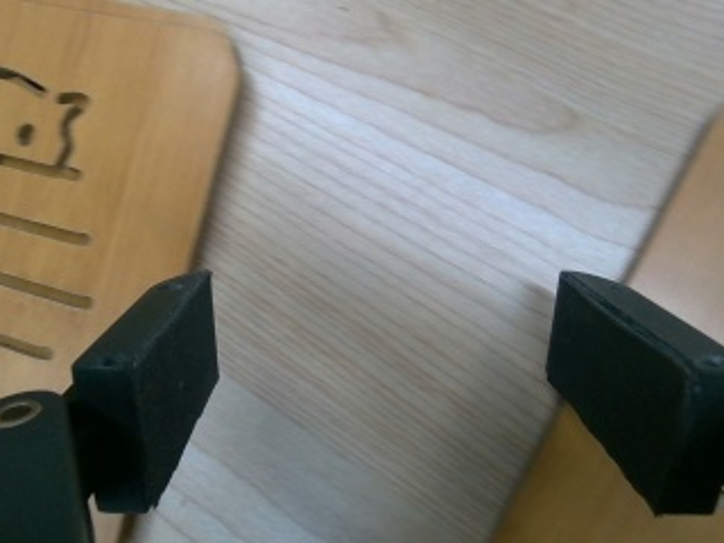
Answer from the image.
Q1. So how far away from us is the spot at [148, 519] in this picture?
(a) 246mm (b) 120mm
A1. b

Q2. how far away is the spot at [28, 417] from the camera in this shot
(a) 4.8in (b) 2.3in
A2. b

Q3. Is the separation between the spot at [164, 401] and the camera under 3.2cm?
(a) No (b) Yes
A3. a

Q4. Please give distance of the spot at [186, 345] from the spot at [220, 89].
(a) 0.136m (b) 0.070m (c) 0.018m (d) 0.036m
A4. b

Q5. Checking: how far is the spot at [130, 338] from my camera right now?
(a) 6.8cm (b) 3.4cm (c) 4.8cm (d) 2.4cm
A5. a

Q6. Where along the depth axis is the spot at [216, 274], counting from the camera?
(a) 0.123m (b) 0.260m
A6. a

